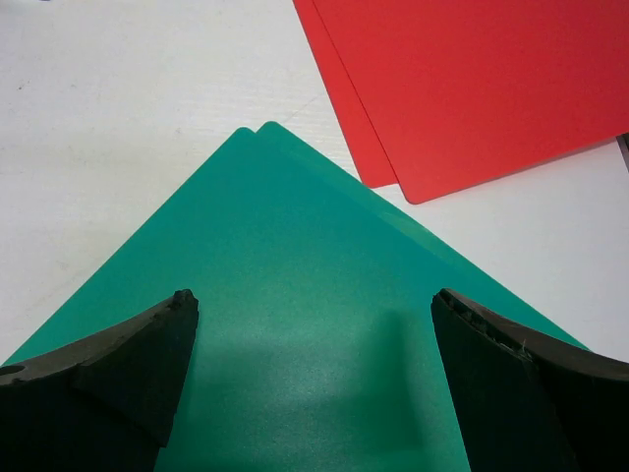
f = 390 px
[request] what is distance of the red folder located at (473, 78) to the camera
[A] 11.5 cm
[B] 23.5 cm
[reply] B
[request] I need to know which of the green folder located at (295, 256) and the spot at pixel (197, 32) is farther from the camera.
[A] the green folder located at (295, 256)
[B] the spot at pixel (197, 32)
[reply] B
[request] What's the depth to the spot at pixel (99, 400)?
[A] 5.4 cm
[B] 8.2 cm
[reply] B
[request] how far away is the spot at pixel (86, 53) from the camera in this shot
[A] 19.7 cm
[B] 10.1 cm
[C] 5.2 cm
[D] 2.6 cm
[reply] A
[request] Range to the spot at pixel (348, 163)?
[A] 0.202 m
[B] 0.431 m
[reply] A
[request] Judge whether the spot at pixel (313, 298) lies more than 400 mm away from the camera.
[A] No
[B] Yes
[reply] A
